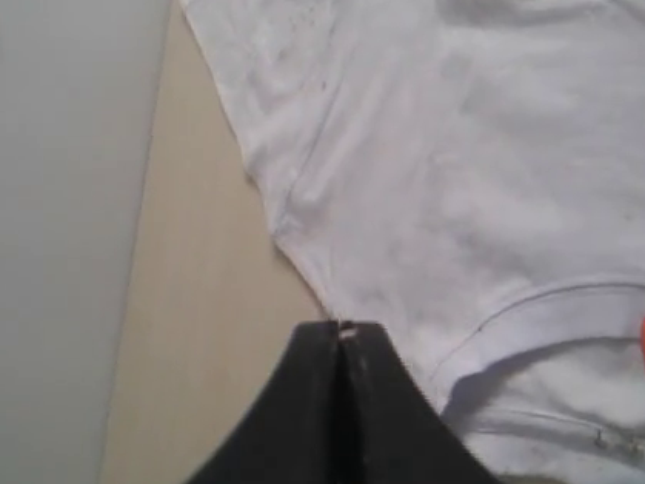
[INFO] the white T-shirt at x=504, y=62 in-plane TCP correction (m): 0.068 right, 0.006 up
[INFO] jaw tips to the white T-shirt forward along the tool axis (m): 0.208
